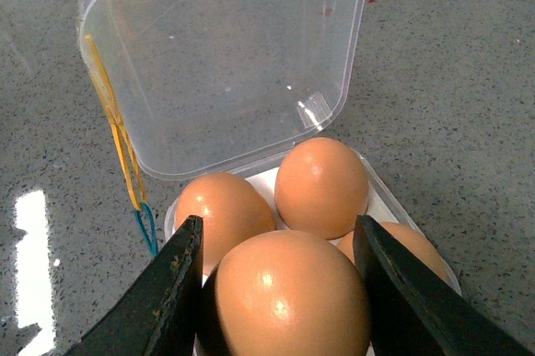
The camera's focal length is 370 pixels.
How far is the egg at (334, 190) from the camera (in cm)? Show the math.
Physical size ≈ 4.0 cm
Edge pixels: (278, 173), (366, 200)
Size in the image = √((366 - 278)² + (200 - 173)²) = 92 px
Depth = focal length × physical size / size in the image = 370 × 4.0 / 92 = 16.1 cm
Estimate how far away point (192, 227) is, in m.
0.09
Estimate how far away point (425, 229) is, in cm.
19.2
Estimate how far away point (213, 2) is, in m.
0.13
